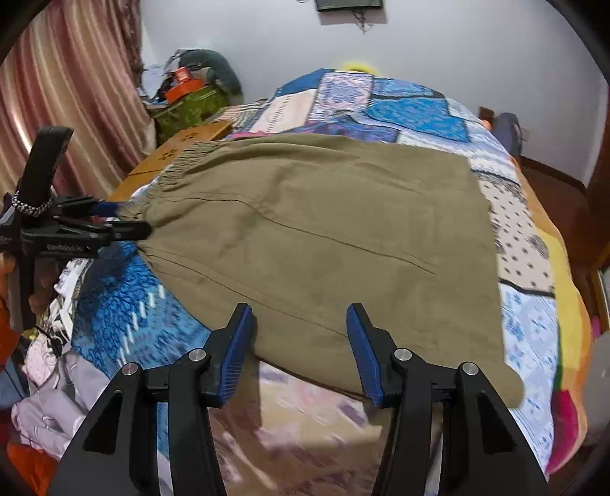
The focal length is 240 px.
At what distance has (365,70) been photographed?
113.7 centimetres

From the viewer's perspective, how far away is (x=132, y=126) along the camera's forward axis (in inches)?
49.21

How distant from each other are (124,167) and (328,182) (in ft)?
5.854

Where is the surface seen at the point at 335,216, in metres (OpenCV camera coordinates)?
(0.027, -0.027, 0.172)

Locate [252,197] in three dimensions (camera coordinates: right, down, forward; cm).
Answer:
(-3.7, -4.5, 18.4)

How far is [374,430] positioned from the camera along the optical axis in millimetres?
87

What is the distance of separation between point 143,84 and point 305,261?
217.9 centimetres

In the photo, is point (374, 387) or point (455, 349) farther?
point (455, 349)

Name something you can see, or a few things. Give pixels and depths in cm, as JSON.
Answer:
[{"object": "patchwork bedspread", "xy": [415, 114], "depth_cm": 42.9}, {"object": "olive pants", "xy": [324, 237], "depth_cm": 16.0}]

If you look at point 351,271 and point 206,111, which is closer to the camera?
point 351,271

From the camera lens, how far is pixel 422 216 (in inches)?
7.07

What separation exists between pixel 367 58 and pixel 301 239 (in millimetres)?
1575

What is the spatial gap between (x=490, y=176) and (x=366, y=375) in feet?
1.204

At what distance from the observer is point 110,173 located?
46.14 inches

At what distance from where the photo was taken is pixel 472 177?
24.9 centimetres

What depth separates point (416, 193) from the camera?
0.675ft

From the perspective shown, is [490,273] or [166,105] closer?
[490,273]

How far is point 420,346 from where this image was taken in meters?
0.111
